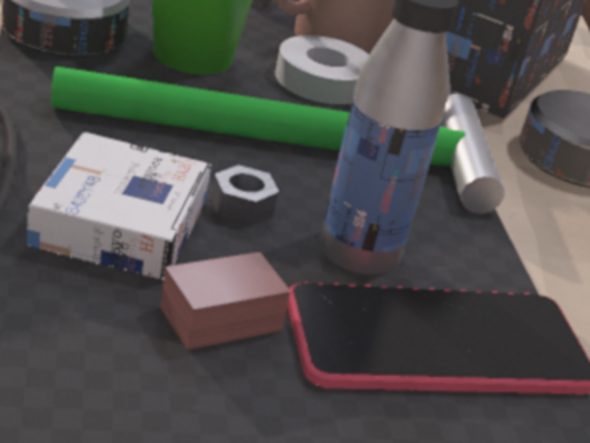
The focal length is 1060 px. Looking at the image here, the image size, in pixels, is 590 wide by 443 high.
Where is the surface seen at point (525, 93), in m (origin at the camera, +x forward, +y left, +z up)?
(0.805, -0.174, 0.097)

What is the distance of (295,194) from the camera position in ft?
2.077

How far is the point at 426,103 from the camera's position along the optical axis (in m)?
0.523

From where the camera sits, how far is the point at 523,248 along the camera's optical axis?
25.00 inches

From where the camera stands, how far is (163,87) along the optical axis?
661mm

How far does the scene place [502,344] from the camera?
0.532 m

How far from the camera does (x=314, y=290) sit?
0.542m

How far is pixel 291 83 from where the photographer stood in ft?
2.444

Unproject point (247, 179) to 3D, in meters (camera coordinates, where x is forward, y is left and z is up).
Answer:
(0.612, 0.027, 0.024)

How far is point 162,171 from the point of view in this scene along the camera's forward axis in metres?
0.577

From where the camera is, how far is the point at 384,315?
21.05 inches
